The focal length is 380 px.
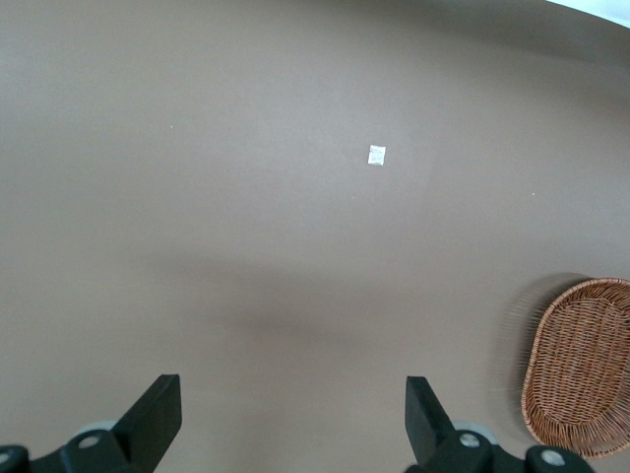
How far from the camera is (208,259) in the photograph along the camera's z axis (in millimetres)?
597

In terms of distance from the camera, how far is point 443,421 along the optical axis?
0.353 ft

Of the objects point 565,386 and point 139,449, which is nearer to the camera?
point 139,449

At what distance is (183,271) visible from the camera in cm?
59.8

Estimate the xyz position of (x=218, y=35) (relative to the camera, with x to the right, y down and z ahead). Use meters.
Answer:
(-0.145, -0.298, 0.551)

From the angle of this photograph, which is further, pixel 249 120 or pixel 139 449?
pixel 249 120

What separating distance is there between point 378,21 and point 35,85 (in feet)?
1.666

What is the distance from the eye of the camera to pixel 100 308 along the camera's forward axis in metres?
0.600

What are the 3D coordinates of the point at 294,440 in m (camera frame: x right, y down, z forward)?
(-0.039, 0.336, 0.641)

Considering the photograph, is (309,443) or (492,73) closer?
(492,73)

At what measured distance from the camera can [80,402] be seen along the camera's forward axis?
61.8 cm

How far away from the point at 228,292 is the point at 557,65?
2.012ft

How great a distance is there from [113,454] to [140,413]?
0.073 feet

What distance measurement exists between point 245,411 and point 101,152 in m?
0.467

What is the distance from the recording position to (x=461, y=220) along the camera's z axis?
0.602 metres

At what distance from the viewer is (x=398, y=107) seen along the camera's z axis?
0.573 metres

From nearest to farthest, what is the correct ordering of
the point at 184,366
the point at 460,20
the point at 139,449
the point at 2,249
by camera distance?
the point at 139,449, the point at 2,249, the point at 460,20, the point at 184,366

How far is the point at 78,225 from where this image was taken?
0.582 m

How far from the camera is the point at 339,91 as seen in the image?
1.860ft

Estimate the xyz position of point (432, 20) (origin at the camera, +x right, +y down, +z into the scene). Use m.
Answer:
(0.169, -0.325, 0.558)

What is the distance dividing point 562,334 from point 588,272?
11.0cm

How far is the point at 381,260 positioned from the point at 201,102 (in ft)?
1.192

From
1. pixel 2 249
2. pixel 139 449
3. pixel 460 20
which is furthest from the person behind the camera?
pixel 460 20
